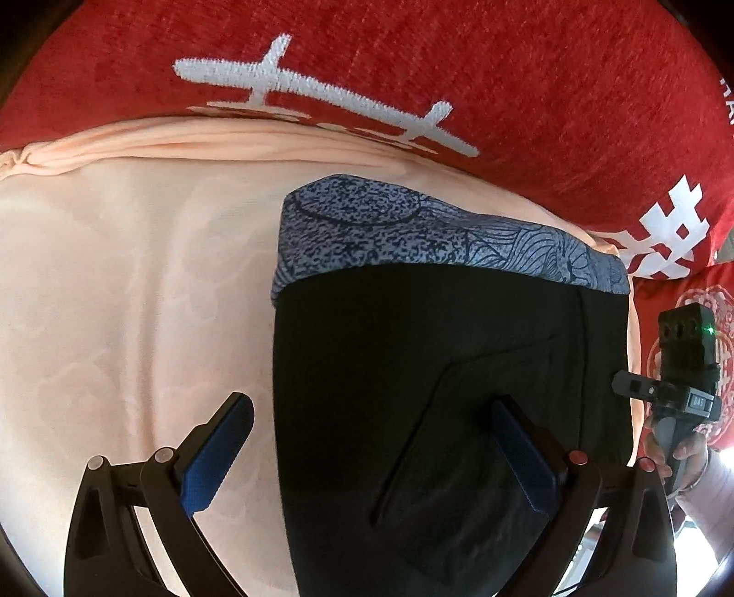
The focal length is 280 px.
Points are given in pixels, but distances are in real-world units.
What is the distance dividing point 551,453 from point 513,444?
0.019m

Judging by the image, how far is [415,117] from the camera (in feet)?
0.329

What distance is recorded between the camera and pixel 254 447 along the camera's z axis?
0.422 ft

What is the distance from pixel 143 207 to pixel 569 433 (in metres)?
0.270

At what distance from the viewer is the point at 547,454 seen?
6.4 centimetres

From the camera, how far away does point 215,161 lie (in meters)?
0.131

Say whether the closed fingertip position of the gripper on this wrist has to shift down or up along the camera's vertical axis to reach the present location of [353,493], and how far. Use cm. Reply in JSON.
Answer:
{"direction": "down", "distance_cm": 2.5}

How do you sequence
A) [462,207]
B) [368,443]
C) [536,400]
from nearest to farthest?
[368,443] → [536,400] → [462,207]

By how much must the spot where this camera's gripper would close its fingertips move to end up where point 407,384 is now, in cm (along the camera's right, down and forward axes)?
(1.4, -1.1, -4.0)

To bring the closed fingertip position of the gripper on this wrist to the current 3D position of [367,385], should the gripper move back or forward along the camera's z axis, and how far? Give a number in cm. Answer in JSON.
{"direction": "back", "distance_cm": 4.4}

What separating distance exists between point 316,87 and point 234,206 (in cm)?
8.2

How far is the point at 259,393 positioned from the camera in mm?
132

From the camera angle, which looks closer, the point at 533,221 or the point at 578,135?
the point at 578,135

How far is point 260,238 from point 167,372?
0.286 feet

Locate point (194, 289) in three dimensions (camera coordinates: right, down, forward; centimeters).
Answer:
(-8.9, -1.1, 12.6)

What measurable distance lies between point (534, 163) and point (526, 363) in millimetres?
112

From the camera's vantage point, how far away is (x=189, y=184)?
0.126m

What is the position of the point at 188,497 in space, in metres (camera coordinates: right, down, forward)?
(-0.049, 0.051, 0.053)

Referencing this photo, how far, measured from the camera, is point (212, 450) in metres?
0.073

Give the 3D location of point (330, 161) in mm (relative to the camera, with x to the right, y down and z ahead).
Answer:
(-22, -90, 151)

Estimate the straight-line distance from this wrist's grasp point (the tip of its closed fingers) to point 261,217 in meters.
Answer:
0.104

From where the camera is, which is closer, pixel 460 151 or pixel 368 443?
pixel 368 443

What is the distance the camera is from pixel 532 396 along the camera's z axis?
0.367 feet

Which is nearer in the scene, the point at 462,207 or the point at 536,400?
the point at 536,400

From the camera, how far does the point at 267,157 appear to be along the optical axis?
0.450 feet

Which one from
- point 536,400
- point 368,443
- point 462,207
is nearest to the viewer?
point 368,443

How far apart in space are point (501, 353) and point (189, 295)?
0.494 ft
